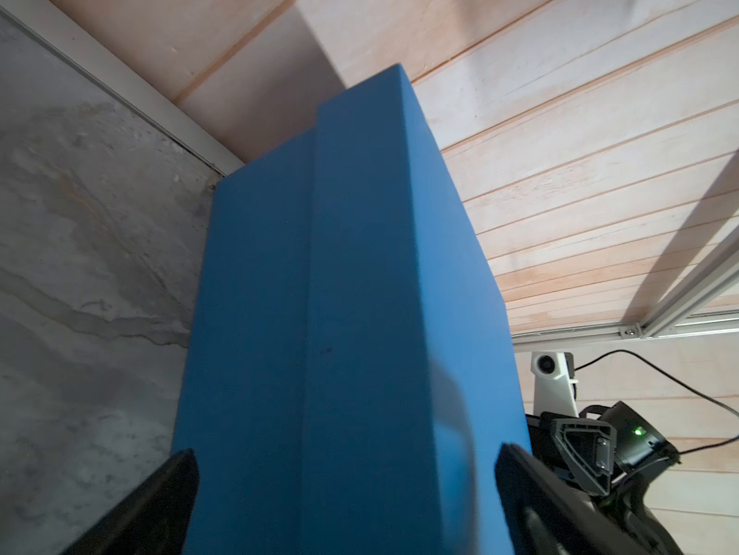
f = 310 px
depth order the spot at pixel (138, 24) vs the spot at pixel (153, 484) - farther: the spot at pixel (138, 24)
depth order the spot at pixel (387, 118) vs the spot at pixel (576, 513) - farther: the spot at pixel (387, 118)
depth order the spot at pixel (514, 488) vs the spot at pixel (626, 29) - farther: the spot at pixel (626, 29)
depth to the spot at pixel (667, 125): 24 centimeters
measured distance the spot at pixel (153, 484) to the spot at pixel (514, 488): 9 centimeters
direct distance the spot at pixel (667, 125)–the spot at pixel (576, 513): 28 centimeters
